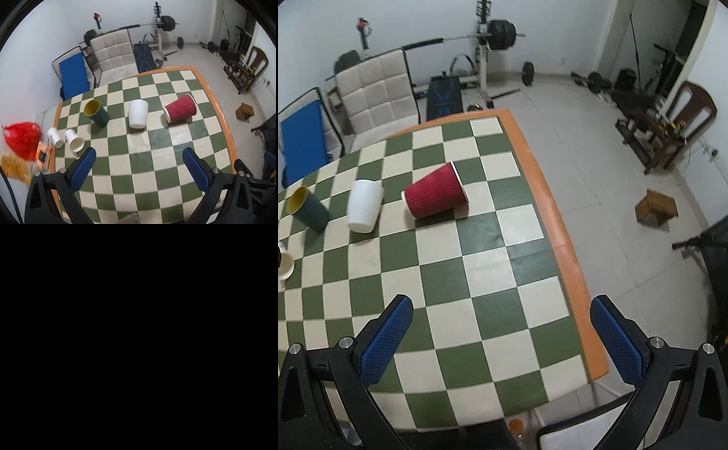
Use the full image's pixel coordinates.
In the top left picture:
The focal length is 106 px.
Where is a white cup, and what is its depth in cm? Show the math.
Pixel: (138, 114)
Edge pixels: (137, 129), (138, 99)
Size in pixels = √((138 - 137)² + (129 - 99)²) = 30 px
Real size ≈ 10.7 cm
Depth = focal length · real size / size in pixels = 106 · 10.7 / 30 = 37.8 cm
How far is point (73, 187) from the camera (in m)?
0.062
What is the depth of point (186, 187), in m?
0.284
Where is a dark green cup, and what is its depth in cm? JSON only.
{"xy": [97, 113], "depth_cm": 35.1}
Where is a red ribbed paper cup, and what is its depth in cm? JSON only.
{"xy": [180, 108], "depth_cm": 34.5}
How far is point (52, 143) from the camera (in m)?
0.375
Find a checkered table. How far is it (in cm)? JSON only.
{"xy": [155, 164], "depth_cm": 34.2}
